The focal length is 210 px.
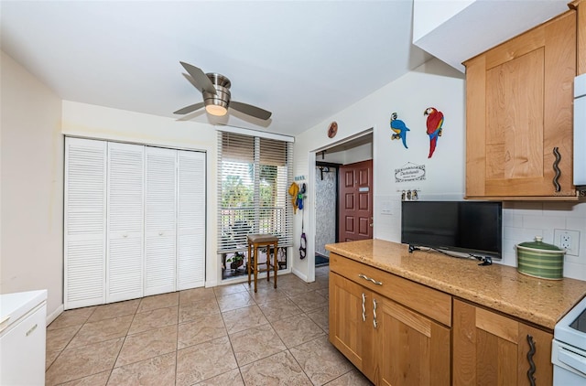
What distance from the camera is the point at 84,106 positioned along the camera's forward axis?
2.64 m

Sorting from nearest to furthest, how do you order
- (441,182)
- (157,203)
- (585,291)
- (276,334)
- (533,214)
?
(585,291), (533,214), (441,182), (276,334), (157,203)

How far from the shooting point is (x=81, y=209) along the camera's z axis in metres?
2.64

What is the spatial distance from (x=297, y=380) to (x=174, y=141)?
10.4 ft

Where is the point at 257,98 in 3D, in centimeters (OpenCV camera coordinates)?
(-41, -110, 248)

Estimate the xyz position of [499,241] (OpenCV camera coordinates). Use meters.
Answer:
(1.26, 0.29, 1.31)

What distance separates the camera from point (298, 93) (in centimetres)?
238

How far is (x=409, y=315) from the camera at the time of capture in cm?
123

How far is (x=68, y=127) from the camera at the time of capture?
2.57 meters

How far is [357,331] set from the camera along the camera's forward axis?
1594mm

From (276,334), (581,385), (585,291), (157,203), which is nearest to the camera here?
(581,385)

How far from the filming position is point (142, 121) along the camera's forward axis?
295cm

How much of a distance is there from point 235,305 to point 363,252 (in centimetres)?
192

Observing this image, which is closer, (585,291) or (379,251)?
(585,291)

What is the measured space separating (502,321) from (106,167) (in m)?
3.86

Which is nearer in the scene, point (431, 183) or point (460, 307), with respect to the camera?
point (460, 307)

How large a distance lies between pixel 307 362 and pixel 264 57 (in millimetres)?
2535

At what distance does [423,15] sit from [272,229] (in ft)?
10.7

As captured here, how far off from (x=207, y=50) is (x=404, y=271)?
209 centimetres

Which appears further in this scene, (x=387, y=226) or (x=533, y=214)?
(x=387, y=226)

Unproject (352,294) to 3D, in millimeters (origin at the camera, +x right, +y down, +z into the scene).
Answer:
(455, 779, 1652)

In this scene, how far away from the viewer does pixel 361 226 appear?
4.02 m

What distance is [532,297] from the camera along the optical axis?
92 centimetres
